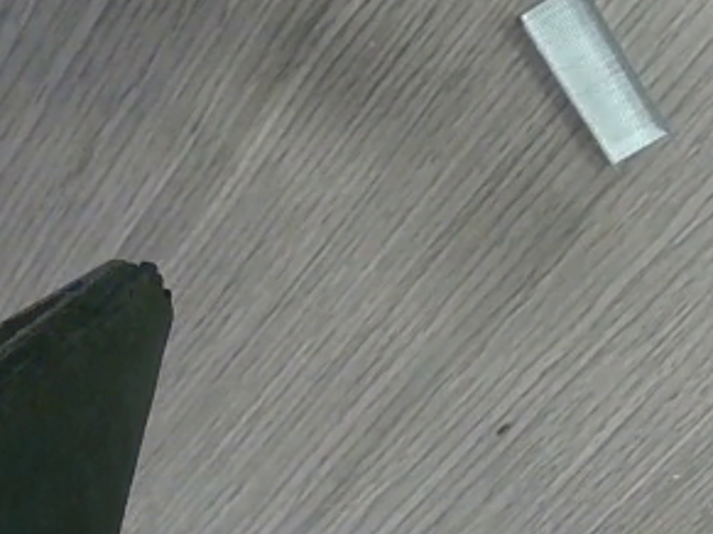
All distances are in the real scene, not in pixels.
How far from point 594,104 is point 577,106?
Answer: Approximately 3 millimetres.
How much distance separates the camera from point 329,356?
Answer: It's roughly 207 millimetres from the lens.
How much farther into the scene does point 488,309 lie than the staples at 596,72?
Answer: It's 31 millimetres deeper.
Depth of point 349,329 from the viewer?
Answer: It's roughly 203 millimetres from the lens.
